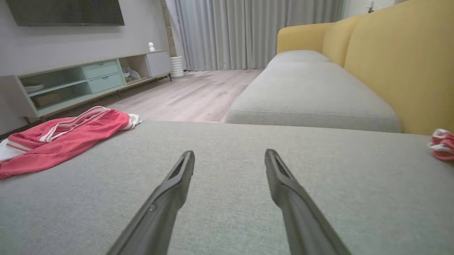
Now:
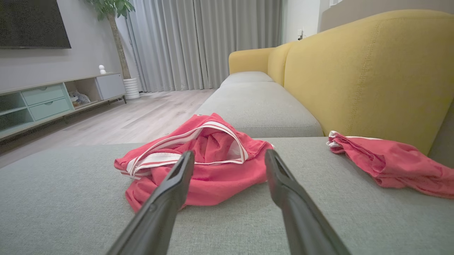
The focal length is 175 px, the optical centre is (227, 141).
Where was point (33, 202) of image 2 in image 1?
[88, 175]
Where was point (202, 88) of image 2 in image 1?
[245, 68]
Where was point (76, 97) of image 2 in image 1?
[128, 73]
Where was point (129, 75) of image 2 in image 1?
[175, 53]
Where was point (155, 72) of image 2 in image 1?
[199, 51]
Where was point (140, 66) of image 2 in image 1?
[186, 44]
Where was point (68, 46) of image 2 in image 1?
[122, 24]
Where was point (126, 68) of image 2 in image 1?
[173, 45]
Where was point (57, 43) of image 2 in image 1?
[112, 20]
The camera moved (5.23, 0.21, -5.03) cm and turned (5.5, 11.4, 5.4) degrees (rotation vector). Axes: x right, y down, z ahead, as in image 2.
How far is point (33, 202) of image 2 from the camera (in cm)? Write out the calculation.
Match in image 1: (88, 175)
Lens distortion: too large to triangulate
Depth by eye: about 27.7 cm
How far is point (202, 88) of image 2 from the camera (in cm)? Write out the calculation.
Match in image 1: (245, 68)
Lens distortion: small
Without the rotation = (245, 68) rotated by (-5.5, -11.4, -5.4) degrees = (204, 87)
Disparity in x = 204 - 202 = 2 px, too small to triangulate
Depth by eye: about 374.4 cm
